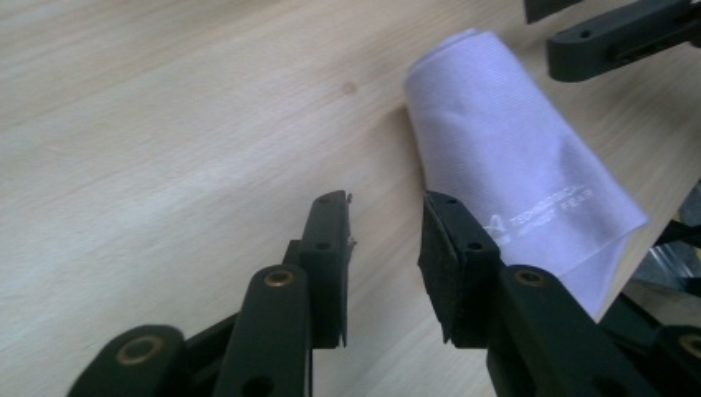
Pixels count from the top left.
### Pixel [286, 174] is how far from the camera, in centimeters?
Depth: 13.3 cm.

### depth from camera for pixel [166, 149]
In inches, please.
Depth: 4.7 in.

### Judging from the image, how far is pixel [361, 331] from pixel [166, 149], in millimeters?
Best guess: 93 mm.

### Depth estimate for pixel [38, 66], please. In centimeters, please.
About 11.1 cm.

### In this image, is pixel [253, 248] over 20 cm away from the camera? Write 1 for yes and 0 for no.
0

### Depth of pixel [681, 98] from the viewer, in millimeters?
The depth is 229 mm.

